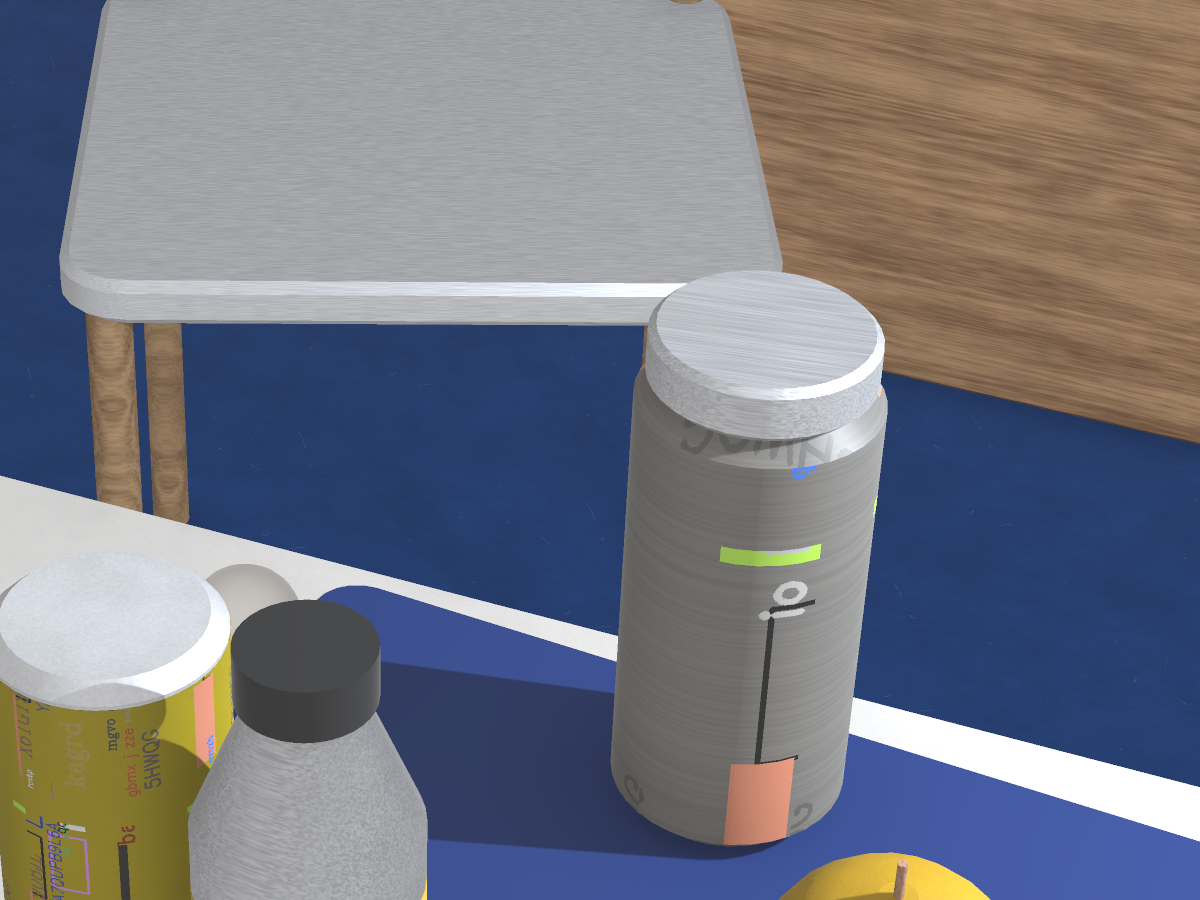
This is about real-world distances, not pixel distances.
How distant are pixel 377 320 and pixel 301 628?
1179 mm

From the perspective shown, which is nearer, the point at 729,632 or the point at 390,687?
the point at 729,632

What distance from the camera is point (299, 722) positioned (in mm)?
583

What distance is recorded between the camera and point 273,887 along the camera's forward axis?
0.597 m

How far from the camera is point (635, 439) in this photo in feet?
2.378

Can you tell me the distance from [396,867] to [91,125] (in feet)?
4.462

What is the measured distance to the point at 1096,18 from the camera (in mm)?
2307

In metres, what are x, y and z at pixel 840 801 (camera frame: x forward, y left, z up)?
(0.793, -0.065, -0.095)

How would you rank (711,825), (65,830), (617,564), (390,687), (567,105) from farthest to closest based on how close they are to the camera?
(617,564)
(567,105)
(390,687)
(711,825)
(65,830)

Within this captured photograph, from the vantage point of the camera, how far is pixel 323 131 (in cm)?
190.9

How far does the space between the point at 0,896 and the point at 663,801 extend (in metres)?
0.171

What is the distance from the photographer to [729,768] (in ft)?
2.472

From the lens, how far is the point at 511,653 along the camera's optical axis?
839 millimetres

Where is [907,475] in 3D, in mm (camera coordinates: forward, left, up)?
(2425, -253, -21)

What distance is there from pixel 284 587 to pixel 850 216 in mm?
1706

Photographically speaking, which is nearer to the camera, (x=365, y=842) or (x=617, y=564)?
(x=365, y=842)

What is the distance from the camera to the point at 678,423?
2.325 ft

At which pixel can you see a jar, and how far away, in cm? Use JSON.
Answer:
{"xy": [746, 554], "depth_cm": 71.5}
